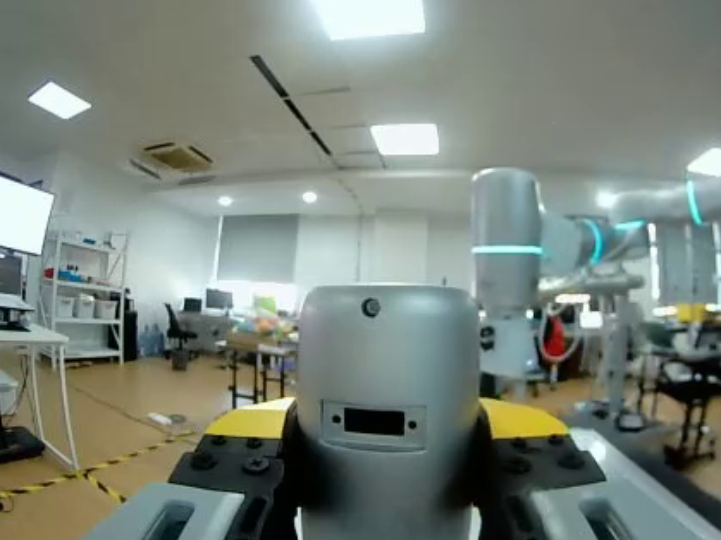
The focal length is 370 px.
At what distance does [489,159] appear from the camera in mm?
3627

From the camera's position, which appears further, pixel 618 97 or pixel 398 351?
pixel 618 97

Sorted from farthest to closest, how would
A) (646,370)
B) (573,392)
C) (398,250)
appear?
(398,250), (573,392), (646,370)

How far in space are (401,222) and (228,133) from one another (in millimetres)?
2795

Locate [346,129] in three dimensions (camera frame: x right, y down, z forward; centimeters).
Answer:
(-14.5, -131.2, 325.2)

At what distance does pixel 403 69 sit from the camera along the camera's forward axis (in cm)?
228.3

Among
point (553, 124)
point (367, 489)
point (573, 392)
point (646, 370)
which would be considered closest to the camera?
point (367, 489)

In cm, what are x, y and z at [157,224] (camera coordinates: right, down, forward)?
(-313.9, -64.6, 496.6)

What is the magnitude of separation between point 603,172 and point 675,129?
126.1cm

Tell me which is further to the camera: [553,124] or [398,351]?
[553,124]

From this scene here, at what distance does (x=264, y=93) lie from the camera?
2622 mm

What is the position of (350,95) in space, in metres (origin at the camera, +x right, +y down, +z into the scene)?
(-0.103, -1.376, 2.655)

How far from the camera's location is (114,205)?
4.186 metres

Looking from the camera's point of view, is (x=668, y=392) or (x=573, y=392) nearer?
(x=668, y=392)

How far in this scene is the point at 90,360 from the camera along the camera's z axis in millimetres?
3650

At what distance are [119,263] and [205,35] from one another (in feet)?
11.945

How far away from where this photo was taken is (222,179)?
4.507 metres

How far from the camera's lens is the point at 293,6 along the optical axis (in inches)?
65.77

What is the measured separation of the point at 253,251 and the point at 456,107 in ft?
12.605

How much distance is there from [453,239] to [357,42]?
3488 mm

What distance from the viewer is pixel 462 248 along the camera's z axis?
16.420 feet

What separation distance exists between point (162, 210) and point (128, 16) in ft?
12.844

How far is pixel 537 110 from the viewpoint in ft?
8.497
